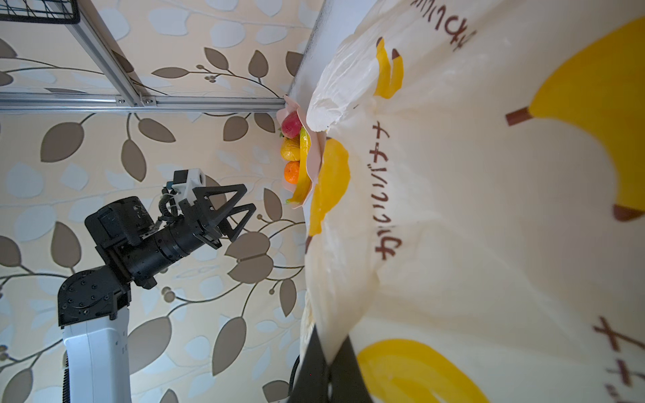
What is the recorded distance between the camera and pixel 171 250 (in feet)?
1.195

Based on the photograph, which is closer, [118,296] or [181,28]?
[118,296]

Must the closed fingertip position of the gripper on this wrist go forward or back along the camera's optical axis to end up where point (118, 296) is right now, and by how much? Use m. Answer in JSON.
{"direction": "forward", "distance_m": 0.246}

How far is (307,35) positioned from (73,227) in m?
0.777

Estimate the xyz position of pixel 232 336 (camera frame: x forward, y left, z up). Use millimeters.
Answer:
(716, 295, -408)

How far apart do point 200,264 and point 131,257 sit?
372mm

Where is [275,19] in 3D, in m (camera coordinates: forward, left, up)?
(0.499, 0.111, 0.368)

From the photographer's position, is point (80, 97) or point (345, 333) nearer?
point (345, 333)

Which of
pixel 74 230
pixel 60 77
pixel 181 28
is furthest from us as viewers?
pixel 74 230

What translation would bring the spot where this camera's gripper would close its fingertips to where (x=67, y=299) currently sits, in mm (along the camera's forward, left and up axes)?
(229, 372, -85)

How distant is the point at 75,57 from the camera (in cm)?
49.7

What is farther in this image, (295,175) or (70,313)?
(295,175)

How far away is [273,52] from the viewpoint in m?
0.600

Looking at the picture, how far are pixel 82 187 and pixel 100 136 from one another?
5.62 inches

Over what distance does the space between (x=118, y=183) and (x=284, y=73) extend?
1.879 feet

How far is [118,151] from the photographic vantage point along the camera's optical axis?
0.665m

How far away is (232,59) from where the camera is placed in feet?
1.965

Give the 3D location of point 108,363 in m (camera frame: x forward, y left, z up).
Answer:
(0.321, 0.310, -0.219)

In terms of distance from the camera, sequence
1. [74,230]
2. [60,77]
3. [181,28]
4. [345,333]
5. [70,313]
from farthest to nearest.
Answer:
[74,230], [60,77], [181,28], [70,313], [345,333]

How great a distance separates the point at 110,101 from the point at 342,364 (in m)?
0.903

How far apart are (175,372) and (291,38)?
90.8cm

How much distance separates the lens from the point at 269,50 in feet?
1.949

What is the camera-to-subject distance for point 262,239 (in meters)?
0.792

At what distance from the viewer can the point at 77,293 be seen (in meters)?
0.328

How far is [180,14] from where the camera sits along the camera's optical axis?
1.469 feet

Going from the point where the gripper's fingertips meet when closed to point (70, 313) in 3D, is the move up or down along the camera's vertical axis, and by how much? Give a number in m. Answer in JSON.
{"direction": "down", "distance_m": 0.102}

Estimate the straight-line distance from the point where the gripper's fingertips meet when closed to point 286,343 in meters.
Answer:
0.808
